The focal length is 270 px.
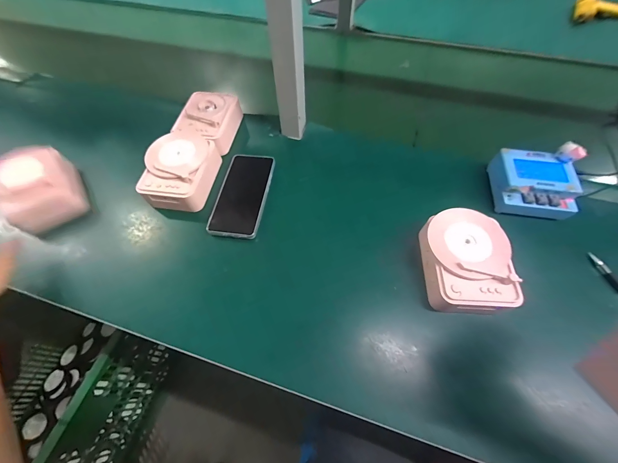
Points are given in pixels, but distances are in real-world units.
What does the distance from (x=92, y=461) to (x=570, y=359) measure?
1126mm

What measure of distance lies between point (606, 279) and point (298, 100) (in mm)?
523

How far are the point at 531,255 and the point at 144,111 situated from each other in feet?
3.284

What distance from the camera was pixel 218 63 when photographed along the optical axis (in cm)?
84.4

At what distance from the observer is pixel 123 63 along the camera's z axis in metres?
0.741

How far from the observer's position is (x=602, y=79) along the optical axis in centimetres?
66.1

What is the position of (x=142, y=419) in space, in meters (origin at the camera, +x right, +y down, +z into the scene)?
(-0.547, 0.616, 0.882)

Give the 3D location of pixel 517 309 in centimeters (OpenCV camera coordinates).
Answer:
(34.4, 12.9, 44.3)

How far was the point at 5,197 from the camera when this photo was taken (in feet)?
1.372

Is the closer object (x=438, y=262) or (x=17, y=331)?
(x=438, y=262)

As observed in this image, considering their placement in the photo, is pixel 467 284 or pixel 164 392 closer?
pixel 467 284

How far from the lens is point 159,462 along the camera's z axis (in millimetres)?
867

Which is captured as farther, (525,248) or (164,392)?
(164,392)

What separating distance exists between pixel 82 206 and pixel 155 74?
53.8cm

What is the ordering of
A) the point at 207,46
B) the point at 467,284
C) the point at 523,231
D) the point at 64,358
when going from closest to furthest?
the point at 467,284 < the point at 523,231 < the point at 64,358 < the point at 207,46

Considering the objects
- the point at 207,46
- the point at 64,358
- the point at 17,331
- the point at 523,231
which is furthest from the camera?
the point at 207,46

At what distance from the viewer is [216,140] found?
18.60 inches

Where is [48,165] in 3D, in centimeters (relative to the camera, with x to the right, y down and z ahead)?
(-42.3, -10.6, 43.6)

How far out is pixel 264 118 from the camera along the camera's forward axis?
0.556 m

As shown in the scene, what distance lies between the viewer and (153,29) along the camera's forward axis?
126.0 cm

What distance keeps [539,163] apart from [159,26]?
1.587m

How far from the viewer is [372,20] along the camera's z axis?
102.8cm
